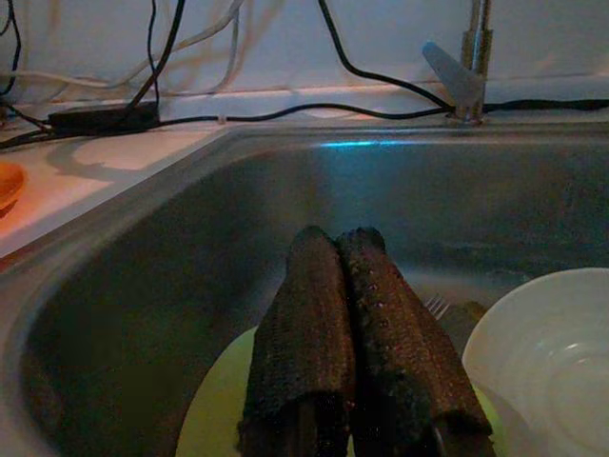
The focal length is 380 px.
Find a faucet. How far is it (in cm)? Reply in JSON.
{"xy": [463, 78], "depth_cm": 36.4}
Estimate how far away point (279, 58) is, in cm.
49.0
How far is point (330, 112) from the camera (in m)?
0.50
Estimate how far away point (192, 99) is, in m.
0.53
